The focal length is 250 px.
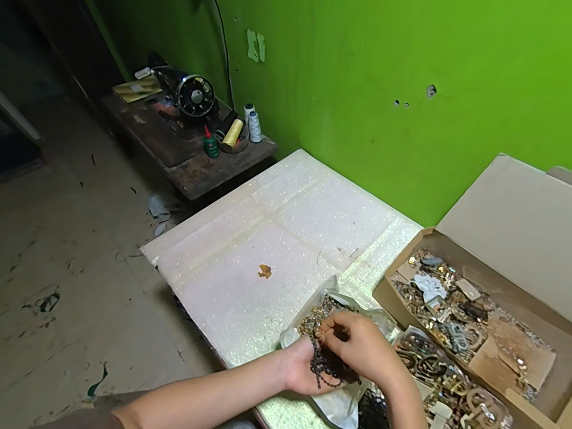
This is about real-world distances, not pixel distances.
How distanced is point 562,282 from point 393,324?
12.01 inches

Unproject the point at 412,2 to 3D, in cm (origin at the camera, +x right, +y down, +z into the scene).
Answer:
(22.3, -37.5, 44.3)

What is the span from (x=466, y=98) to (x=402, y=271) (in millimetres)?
387

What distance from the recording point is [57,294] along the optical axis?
4.362ft

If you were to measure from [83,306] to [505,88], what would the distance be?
1814 millimetres

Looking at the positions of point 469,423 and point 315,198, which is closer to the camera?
point 469,423

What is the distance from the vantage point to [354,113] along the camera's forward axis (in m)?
0.669

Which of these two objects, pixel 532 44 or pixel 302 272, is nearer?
pixel 532 44

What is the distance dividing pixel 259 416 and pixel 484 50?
73.3 cm

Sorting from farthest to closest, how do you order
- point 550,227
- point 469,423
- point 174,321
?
point 174,321
point 550,227
point 469,423

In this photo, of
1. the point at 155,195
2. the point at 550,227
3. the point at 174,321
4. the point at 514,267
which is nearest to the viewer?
the point at 550,227

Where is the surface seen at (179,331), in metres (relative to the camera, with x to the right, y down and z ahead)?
(-0.509, 0.563, 1.201)

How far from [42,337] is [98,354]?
1.057 feet

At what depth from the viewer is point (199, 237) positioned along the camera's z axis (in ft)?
2.289

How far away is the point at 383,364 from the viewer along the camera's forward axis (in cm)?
29.9

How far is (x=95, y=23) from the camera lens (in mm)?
1527

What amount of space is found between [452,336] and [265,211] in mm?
535

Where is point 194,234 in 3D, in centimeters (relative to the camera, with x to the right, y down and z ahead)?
(-25.5, 5.5, 70.1)

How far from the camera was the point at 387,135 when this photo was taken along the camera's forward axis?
25.07 inches

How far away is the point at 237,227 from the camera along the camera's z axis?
71.8 centimetres

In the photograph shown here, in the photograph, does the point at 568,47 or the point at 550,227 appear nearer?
the point at 568,47

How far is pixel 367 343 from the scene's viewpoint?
312 mm

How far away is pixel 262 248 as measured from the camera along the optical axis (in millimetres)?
678
